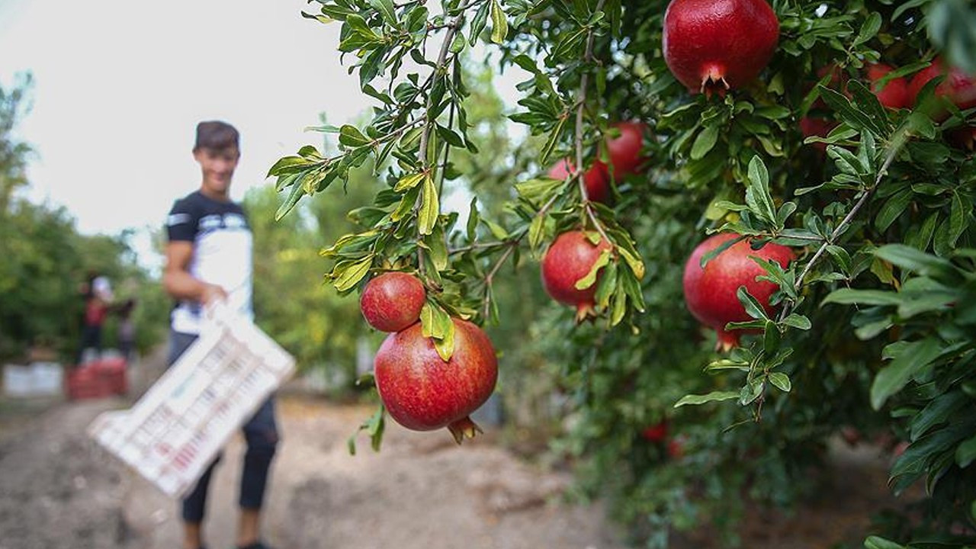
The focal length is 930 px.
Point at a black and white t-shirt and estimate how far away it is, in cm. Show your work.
Pixel: (213, 253)
Endpoints: (199, 332), (209, 198)
Span in pixels = sqrt((209 - 199)^2 + (332 - 198)^2) = 134 px
Real span ≈ 45.5 cm
Distance from the camera = focal length * real span / span in pixels = 930 * 45.5 / 134 = 315.8 cm
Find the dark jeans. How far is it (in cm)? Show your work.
Pixel: (253, 456)
Endpoints: (194, 335), (249, 509)
Span in pixels = sqrt((249 - 194)^2 + (509 - 335)^2) = 182 px
Real span ≈ 62.5 cm
Distance from the camera = focal length * real span / span in pixels = 930 * 62.5 / 182 = 319.4 cm
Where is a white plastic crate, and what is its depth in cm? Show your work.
Pixel: (195, 403)
Endpoints: (129, 464), (271, 339)
Span in pixels = sqrt((271 - 129)^2 + (464 - 339)^2) = 189 px
Real span ≈ 59.2 cm
Distance from the camera = focal length * real span / span in pixels = 930 * 59.2 / 189 = 291.3 cm
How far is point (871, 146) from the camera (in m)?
1.353
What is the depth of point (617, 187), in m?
1.900
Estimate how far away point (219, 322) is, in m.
2.983
